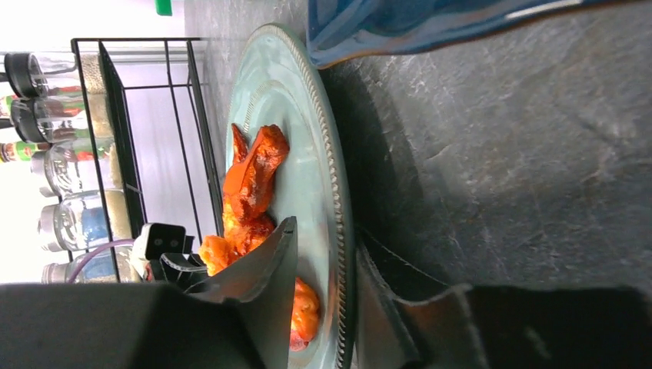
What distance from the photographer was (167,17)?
2.278 feet

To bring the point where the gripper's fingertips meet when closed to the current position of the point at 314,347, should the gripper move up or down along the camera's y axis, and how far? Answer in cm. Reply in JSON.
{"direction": "down", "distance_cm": 6.0}

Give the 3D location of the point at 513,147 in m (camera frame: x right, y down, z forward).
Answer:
(0.043, -0.009, 0.075)

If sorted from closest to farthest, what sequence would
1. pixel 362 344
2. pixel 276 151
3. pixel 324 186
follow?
pixel 362 344, pixel 324 186, pixel 276 151

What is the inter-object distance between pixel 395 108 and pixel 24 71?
0.562 meters

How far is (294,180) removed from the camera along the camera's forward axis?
182 mm

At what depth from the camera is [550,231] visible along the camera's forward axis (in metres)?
0.070

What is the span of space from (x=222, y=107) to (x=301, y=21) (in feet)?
0.951

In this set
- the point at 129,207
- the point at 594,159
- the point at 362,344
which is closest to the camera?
the point at 594,159

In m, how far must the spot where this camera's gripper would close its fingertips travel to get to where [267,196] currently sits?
0.063

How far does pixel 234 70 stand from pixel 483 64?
294 millimetres

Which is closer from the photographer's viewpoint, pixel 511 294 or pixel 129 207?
pixel 511 294

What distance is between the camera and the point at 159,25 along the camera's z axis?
28.10 inches

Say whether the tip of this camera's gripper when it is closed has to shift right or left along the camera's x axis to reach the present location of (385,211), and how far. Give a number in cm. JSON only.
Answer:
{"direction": "right", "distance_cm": 2.5}

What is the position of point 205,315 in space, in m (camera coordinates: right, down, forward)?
(-0.016, 0.017, 0.044)

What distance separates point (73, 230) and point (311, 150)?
1.574 ft

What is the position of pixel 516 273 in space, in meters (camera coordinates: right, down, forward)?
(0.046, 0.021, 0.079)

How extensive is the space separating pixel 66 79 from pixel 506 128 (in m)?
0.609

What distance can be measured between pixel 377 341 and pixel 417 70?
7.5 centimetres

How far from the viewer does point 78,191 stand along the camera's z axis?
482 mm

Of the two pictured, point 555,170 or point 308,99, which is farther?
point 308,99

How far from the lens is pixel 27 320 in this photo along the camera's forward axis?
0.104 feet

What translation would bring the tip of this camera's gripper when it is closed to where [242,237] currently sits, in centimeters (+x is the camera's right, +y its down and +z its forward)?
(-5.0, 1.6, 6.0)

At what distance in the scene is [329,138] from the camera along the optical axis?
0.115 meters

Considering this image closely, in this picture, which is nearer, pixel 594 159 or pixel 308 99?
pixel 594 159

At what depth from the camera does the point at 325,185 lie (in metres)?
0.123

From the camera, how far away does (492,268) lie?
85mm
